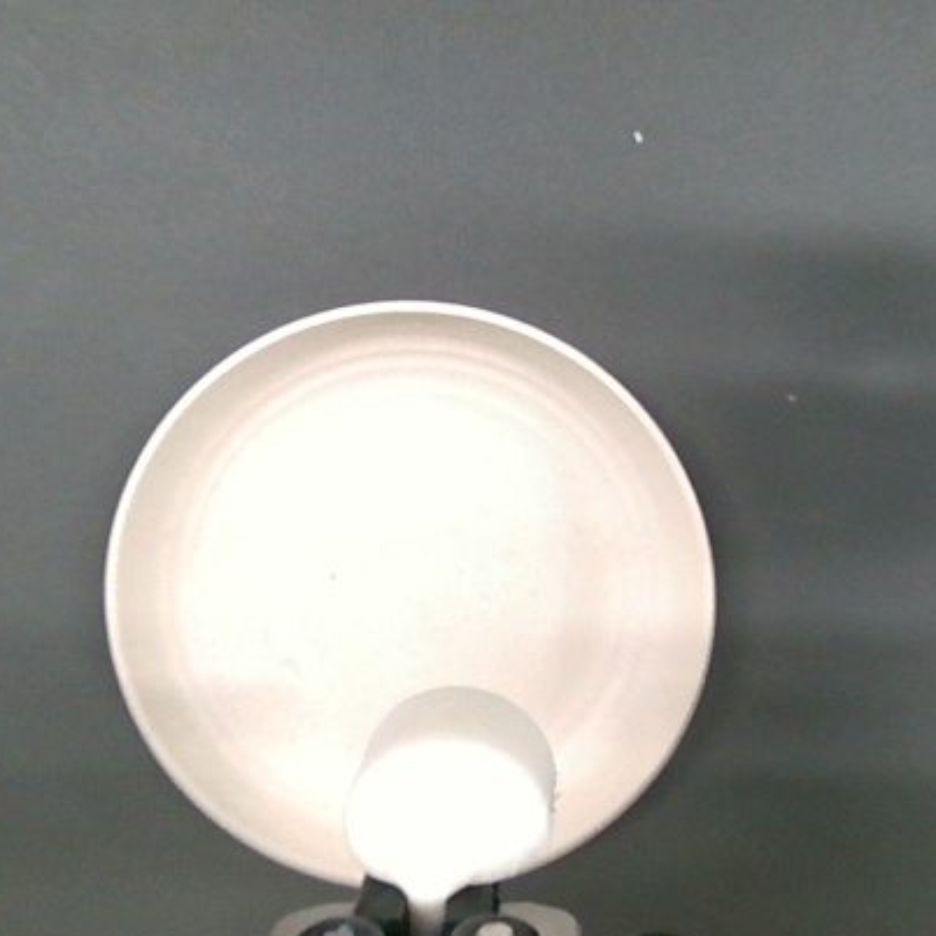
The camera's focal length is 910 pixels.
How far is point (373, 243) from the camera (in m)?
0.296
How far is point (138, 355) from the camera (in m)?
0.302
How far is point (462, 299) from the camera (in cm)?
30.0
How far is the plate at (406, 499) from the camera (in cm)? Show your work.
Real size ≈ 19.5 cm
Opposite edges: (109, 621), (708, 555)
Size in pixels = sqrt((708 - 109)^2 + (621 - 555)^2) = 603 px
Depth = focal length * real size / size in pixels = 910 * 19.5 / 603 = 29.4 cm
